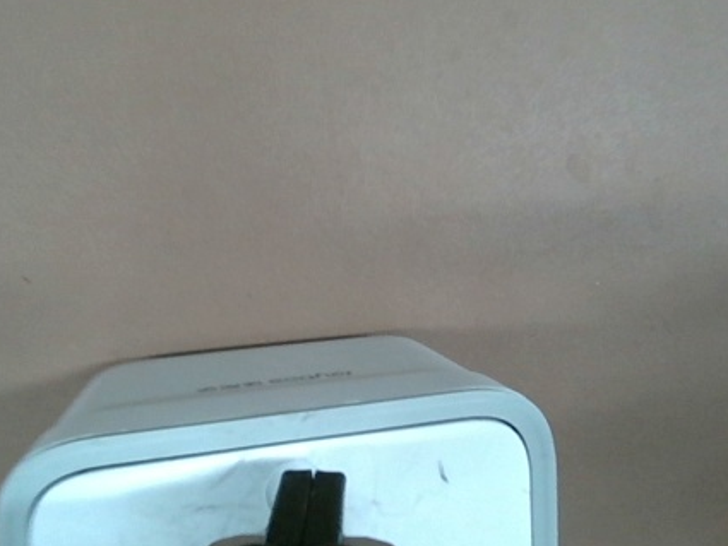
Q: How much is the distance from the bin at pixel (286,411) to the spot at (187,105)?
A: around 14.9 centimetres
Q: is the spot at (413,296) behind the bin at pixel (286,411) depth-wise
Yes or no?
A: yes
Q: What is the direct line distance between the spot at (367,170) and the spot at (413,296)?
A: around 5.8 centimetres
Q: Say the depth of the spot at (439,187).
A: around 29.0 centimetres
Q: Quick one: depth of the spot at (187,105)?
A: around 26.5 centimetres
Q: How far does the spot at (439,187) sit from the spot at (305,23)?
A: around 8.8 centimetres
